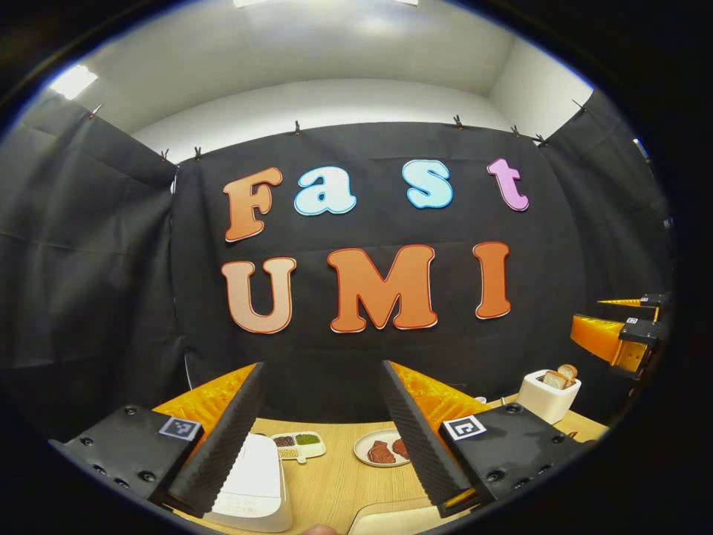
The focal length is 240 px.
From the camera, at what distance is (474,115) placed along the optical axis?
923mm

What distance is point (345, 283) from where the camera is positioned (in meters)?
0.787

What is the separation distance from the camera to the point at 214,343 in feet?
2.774

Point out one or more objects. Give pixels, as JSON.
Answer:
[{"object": "white rice cooker", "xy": [252, 483]}, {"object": "pale board", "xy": [395, 518]}]

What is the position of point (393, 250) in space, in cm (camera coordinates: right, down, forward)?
(12.4, -6.3, 79.0)

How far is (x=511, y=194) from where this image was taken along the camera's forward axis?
813 millimetres

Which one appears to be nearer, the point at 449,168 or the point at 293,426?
the point at 293,426

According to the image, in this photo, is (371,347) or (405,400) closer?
(405,400)

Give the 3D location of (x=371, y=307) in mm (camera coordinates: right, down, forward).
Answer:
(52, 147, 770)

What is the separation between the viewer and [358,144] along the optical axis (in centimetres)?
88.8

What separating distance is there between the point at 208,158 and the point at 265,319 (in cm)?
101.8

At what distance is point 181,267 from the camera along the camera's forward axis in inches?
35.20

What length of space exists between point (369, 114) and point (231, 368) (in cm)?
149.2

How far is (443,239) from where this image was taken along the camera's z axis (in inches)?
31.23

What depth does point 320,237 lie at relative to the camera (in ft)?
2.729

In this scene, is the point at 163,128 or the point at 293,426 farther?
the point at 163,128

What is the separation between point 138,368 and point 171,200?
3.204ft

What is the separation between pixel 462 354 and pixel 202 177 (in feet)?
4.843
